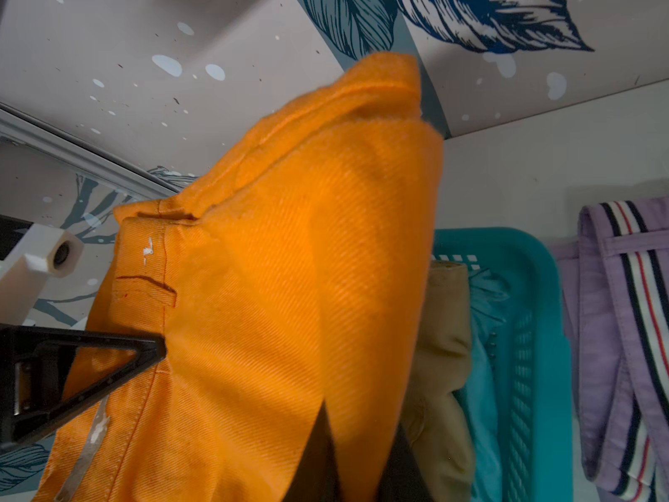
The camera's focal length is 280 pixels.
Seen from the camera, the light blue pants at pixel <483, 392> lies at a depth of 195 millimeters.
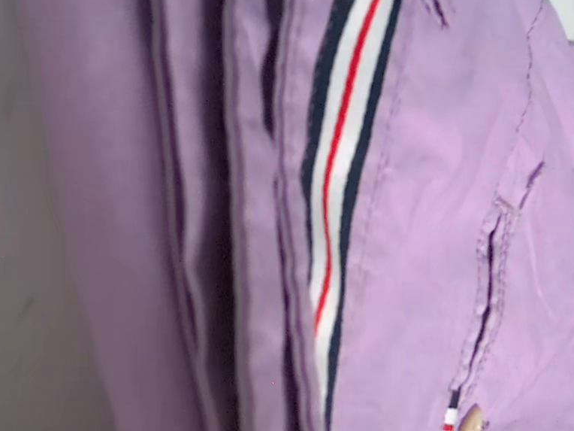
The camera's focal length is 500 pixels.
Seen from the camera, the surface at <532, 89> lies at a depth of 186 millimeters.
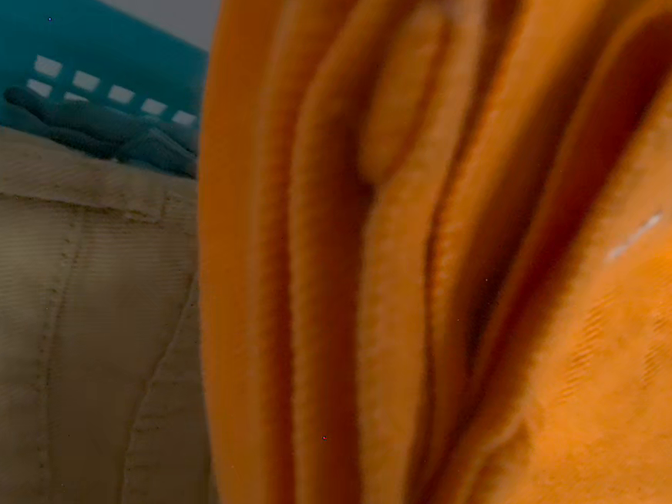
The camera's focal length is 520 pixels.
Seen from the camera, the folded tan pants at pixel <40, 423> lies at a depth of 147 millimeters.
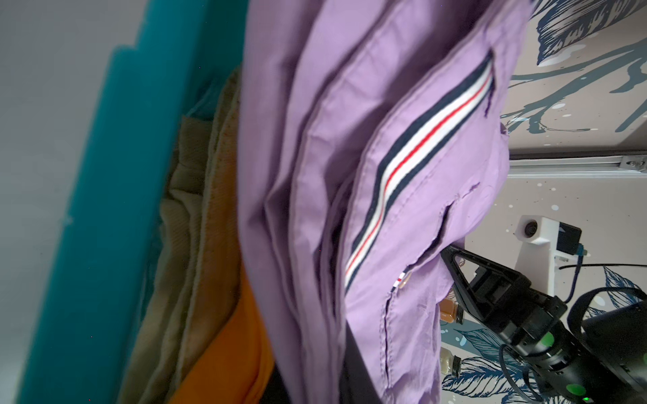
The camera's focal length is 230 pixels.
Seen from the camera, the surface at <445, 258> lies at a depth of 247 millimeters.
